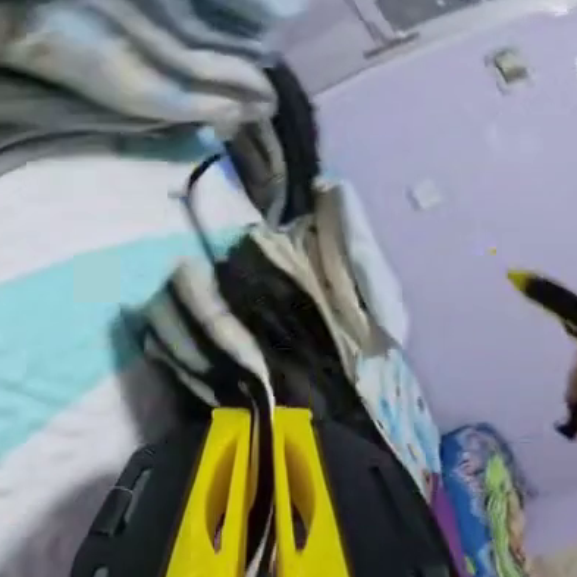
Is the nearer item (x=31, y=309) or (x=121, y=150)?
(x=31, y=309)

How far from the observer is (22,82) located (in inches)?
8.30

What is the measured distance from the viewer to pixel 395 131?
6.390 ft

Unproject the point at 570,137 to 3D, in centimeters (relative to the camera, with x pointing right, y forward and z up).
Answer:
(134.0, 174.0, 81.7)

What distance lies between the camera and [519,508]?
1.922 meters

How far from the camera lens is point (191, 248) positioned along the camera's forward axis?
1.419ft

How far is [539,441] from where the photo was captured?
2056 millimetres

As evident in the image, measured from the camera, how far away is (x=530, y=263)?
1.919 meters

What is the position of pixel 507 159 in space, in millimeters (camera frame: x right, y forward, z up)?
(1033, 1850, 670)

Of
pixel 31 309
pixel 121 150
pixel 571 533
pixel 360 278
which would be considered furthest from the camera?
pixel 571 533

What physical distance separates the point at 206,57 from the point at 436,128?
183.0cm

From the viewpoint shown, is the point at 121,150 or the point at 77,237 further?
the point at 121,150

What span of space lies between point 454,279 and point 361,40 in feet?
4.126

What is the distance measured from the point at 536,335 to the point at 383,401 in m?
1.368

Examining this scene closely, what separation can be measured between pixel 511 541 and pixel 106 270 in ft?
6.458

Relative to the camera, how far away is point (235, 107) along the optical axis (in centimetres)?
44.1

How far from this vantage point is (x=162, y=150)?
1.545 ft

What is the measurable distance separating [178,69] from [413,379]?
6.387 feet

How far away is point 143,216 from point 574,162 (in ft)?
7.030

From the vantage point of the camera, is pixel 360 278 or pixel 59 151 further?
pixel 360 278

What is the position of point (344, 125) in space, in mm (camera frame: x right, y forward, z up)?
(270, 1997, 804)

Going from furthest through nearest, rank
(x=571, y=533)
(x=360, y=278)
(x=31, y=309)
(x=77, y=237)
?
(x=571, y=533) > (x=360, y=278) > (x=77, y=237) > (x=31, y=309)

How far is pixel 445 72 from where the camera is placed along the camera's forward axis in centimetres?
182.9
